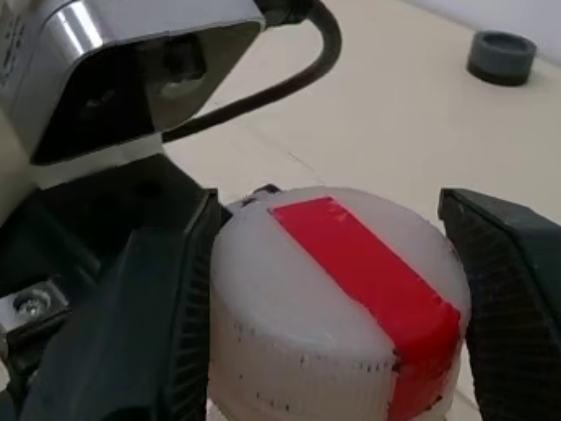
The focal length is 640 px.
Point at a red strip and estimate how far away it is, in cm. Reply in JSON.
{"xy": [368, 272], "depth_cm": 8.7}
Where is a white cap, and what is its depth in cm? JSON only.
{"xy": [340, 293], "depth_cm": 8.4}
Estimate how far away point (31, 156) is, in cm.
13.1
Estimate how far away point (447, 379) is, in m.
0.083
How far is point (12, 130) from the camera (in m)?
0.129
